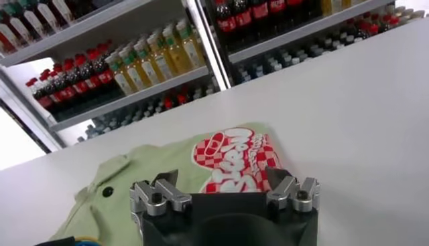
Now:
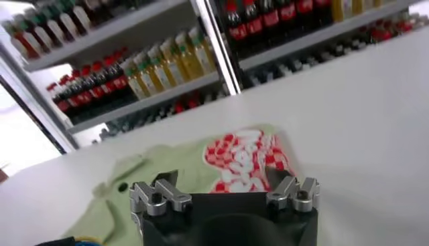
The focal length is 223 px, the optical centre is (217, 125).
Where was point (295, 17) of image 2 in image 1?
[285, 9]
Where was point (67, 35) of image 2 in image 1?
[46, 27]
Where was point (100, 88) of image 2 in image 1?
[84, 83]
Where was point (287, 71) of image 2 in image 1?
[277, 64]
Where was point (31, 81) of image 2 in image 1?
[8, 76]
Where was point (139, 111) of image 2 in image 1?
[126, 107]
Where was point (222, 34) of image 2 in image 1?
[211, 26]
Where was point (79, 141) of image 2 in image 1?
[64, 138]
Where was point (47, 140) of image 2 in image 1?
[29, 138]
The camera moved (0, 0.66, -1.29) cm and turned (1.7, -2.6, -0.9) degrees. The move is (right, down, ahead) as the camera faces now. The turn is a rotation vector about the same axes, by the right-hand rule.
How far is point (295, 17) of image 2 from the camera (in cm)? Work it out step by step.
In image 1: (285, 9)
Lens distortion: small
With the camera's turn undone = (285, 9) rotated by (-1.7, 2.6, 0.9) degrees = (297, 17)
Shift in x = 297 - 295 = 2 px, too small to triangulate
Estimated depth ≈ 92.1 cm
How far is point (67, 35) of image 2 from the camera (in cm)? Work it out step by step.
In image 1: (46, 27)
Lens distortion: small
With the camera's turn undone = (46, 27) rotated by (-1.7, 2.6, 0.9) degrees = (65, 35)
Shift in x = 65 - 67 = -2 px, too small to triangulate
Estimated depth ≈ 102.5 cm
